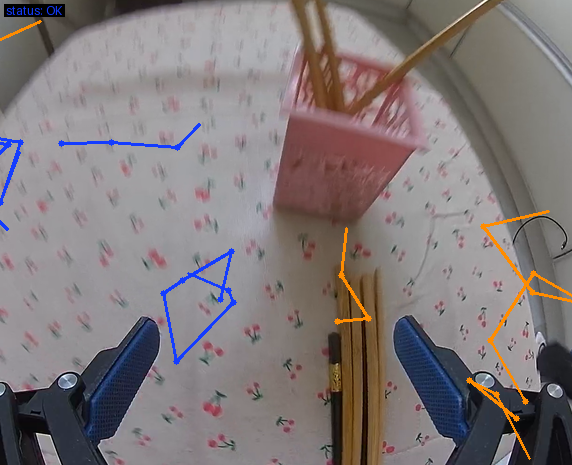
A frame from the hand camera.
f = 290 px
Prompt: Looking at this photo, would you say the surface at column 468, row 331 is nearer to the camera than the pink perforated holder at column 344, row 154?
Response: no

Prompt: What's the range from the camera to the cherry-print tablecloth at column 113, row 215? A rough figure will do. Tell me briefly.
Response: Somewhere near 20 cm.

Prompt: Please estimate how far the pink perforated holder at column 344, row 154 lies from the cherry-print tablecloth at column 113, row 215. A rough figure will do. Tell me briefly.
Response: Roughly 17 cm.

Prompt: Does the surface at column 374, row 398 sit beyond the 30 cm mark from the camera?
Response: no

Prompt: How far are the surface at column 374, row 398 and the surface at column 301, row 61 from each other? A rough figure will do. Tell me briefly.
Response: Best guess: 22 cm.

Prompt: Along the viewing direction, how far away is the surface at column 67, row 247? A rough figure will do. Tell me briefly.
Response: Around 18 cm.

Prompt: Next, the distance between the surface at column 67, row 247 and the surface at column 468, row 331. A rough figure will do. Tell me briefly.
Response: Estimated: 34 cm.

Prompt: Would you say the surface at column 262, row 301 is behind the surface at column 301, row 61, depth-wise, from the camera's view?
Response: yes

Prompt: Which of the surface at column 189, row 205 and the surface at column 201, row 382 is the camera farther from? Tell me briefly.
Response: The surface at column 189, row 205, by depth.

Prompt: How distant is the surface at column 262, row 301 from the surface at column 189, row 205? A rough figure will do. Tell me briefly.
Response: Straight line: 9 cm.

